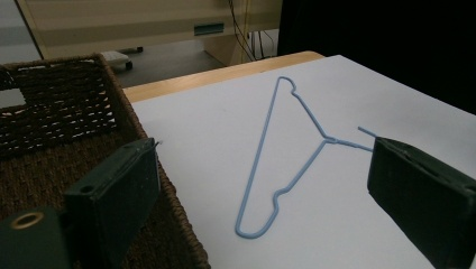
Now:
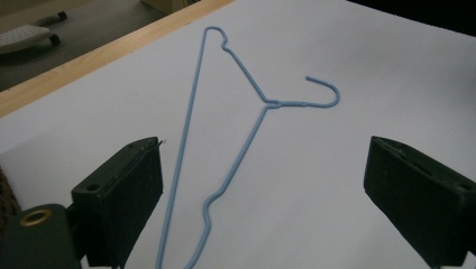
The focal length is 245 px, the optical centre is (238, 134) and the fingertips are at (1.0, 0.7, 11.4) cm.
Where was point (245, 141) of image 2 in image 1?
[307, 160]
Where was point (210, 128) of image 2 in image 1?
[280, 145]
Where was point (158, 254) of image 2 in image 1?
[237, 219]
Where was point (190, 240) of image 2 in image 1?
[262, 215]
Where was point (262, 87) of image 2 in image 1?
[322, 126]
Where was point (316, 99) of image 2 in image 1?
[365, 143]
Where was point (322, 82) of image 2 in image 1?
[371, 133]
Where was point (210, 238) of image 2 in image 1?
[278, 217]
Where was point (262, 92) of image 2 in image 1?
[322, 129]
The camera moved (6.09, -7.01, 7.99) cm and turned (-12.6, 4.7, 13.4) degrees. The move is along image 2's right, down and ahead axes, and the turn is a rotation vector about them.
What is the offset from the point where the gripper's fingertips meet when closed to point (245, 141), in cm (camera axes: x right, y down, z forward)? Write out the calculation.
Match in image 1: (307, 160)
Lens distortion: small
Without the rotation = (307, 160) rotated by (12.6, -4.7, -13.4) degrees = (284, 92)
Disparity in y = 92 - 141 = -49 px
Pixels from centre = 92 - 134 = -42 px
Depth = (focal length * move down - pixels from centre * move ahead) / disparity = (245 * (-7.01) - (-42) * 7.99) / (-49) = (-1717.45 - (-335.58)) / (-49) = -1381.87 / (-49) = 28.2 cm
Right of the camera = (x - centre x) * depth / focal length = (245 - 238) * 28.2 / 245 = 0.8 cm
Down from the camera = (y - centre y) * depth / focal length = (141 - 134) * 28.2 / 245 = 0.8 cm
From the fingertips = (right, down, depth) - fingertips = (0.8, 0.8, 28.2) - (1.0, 0.7, 11.4) = (-0.2, 0.1, 16.8) cm
If I closed now, would that point be between the fingertips? no
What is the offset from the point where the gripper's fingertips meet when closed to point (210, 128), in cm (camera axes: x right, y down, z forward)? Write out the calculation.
Match in image 1: (280, 145)
Lens distortion: small
Without the rotation = (280, 145) rotated by (12.6, -4.7, -13.4) degrees = (255, 83)
Disparity in x = 255 - 210 = 45 px
Pixels from centre = 255 - 238 = 17 px
Depth = (focal length * move right - pixels from centre * move ahead) / disparity = (245 * 6.09 - 17 * 7.99) / 45 = (1492.05 - 135.83) / 45 = 1356.22 / 45 = 30.1 cm
Right of the camera = (x - centre x) * depth / focal length = (210 - 238) * 30.1 / 245 = -3.4 cm
Down from the camera = (y - centre y) * depth / focal length = (128 - 134) * 30.1 / 245 = -0.7 cm
From the fingertips = (right, down, depth) - fingertips = (-3.4, -0.7, 30.1) - (1.0, 0.7, 11.4) = (-4.4, -1.4, 18.7) cm
If I closed now, would that point be between the fingertips? no
